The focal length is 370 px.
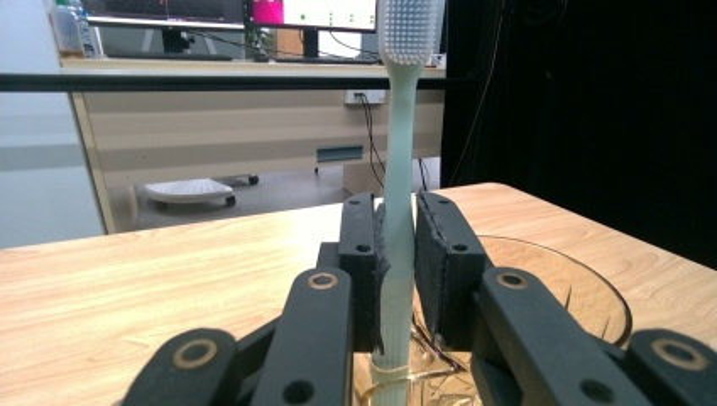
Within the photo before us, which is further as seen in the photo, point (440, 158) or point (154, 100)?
point (440, 158)

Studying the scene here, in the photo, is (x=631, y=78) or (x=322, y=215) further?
(x=631, y=78)

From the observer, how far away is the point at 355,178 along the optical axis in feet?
7.058

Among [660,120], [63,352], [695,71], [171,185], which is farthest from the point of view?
[171,185]

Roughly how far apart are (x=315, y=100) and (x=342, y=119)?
14.2 cm

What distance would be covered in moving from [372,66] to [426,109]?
0.988 feet

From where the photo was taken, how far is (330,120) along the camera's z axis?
153.0 cm

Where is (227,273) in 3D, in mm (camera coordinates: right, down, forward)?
(-113, 62, 320)

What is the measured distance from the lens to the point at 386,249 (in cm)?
10.7

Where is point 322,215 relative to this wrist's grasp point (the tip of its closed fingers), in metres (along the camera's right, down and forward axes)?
(-0.053, 0.010, 0.333)

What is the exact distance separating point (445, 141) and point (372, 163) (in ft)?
1.146

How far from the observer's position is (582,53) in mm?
1216

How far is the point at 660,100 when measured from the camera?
3.342 feet

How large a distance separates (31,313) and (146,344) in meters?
0.100

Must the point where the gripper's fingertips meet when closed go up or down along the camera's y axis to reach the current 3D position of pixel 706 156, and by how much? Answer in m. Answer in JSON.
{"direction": "up", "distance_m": 0.125}

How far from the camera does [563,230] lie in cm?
42.5

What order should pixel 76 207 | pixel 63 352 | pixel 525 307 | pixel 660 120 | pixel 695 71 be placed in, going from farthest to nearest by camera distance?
1. pixel 76 207
2. pixel 660 120
3. pixel 695 71
4. pixel 63 352
5. pixel 525 307

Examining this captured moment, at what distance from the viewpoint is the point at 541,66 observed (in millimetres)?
1368

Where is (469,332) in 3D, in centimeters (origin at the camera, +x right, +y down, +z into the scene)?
(2.5, 2.9, 8.0)

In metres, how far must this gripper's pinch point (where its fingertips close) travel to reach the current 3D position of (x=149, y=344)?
0.213

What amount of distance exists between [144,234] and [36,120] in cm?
109.2

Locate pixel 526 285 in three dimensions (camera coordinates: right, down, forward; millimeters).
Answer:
(32, 16, 70)

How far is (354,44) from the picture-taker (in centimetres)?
187.7

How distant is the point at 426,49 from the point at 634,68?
1310 mm

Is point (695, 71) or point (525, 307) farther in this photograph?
point (695, 71)

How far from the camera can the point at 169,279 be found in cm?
30.8

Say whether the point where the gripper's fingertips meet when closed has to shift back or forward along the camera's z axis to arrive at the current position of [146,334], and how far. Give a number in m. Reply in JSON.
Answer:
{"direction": "forward", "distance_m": 0.136}
